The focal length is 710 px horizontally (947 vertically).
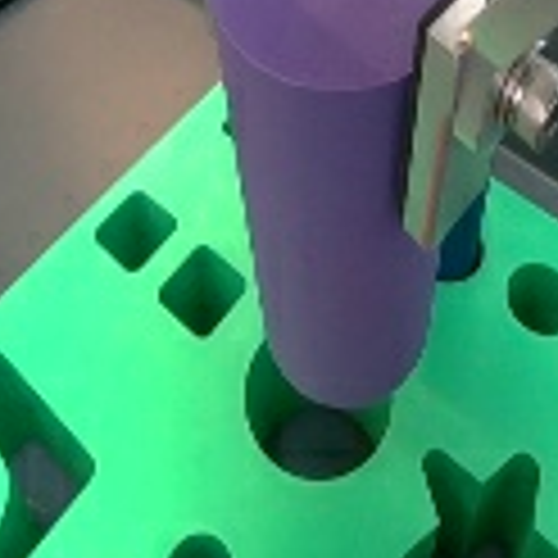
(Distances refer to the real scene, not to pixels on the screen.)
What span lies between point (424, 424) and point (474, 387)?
0.86 inches

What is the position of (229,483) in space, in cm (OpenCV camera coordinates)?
(-1.6, 5.1, 23.8)

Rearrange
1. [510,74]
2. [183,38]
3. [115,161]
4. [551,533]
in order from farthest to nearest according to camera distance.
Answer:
[183,38] > [115,161] > [551,533] > [510,74]

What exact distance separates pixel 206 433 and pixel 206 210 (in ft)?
0.261

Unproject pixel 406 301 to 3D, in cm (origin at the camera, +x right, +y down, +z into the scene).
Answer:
(3.1, 0.4, 17.2)

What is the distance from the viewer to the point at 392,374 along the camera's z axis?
19.7 cm

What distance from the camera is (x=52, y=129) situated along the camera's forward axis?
399 mm

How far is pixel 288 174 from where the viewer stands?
136 millimetres

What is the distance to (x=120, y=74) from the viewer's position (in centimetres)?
41.9

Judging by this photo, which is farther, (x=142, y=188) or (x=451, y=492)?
(x=142, y=188)

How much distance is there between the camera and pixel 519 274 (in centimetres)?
27.9

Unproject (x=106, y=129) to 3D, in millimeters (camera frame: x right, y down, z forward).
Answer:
(-96, -63, 397)

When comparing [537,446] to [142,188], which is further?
[142,188]

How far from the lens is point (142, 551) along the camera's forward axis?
22.8 cm

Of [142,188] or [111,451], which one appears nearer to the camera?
[111,451]

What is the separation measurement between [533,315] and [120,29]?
285mm

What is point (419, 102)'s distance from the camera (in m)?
0.119

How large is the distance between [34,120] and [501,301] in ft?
0.894

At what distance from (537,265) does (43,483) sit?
0.211m

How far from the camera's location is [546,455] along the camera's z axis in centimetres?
23.7

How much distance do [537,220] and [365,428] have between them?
0.096m

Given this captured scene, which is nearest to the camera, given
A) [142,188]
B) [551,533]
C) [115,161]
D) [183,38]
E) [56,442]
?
[551,533]

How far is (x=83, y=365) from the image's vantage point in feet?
0.864
